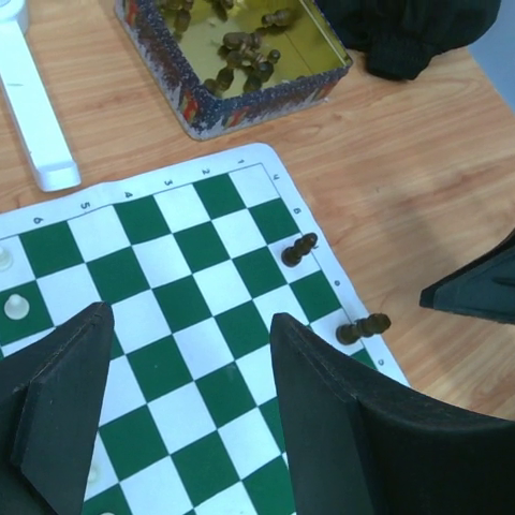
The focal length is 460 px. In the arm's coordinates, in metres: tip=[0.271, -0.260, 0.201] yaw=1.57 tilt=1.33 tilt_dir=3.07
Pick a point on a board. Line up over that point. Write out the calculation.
Board: pixel (160, 244)
Spot straight below the gripper: (117, 403)
Gap right in the image ~ 0.023 m
Gap up in the image ~ 0.122 m
Image right, in the arm's axes = (cos(yaw), sin(yaw)) = (cos(1.57), sin(1.57)) = (0.001, 1.000)
Image up, in the arm's axes = (-sin(yaw), cos(yaw)) = (-1.000, 0.001)
Move = gap right * image right + gap up * image up = 0.023 * (0.001, 1.000) + 0.122 * (-1.000, 0.001) = (-0.122, 0.023) m
Target = tip + move = (0.271, -0.260) + (-0.122, 0.023) = (0.149, -0.237) m
Length of the move = sqrt((-0.122)**2 + 0.023**2) = 0.124 m
Lined up before the move (within 0.02 m)? 0.124 >= 0.02, so no
